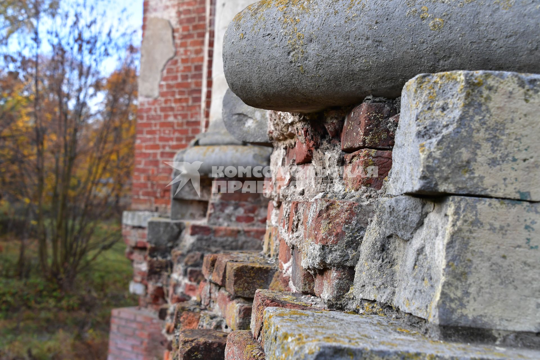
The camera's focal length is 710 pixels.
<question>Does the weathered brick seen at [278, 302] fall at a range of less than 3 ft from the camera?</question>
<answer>no</answer>
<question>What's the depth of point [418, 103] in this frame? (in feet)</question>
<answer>4.2 ft</answer>
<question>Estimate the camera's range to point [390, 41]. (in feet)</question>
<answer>4.4 ft</answer>
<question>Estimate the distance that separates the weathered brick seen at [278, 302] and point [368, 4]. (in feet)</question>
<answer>2.0 ft</answer>
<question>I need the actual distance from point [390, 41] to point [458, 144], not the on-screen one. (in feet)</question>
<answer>0.8 ft</answer>
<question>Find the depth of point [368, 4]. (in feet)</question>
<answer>4.4 ft</answer>
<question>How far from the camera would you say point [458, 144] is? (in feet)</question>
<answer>4.1 ft</answer>
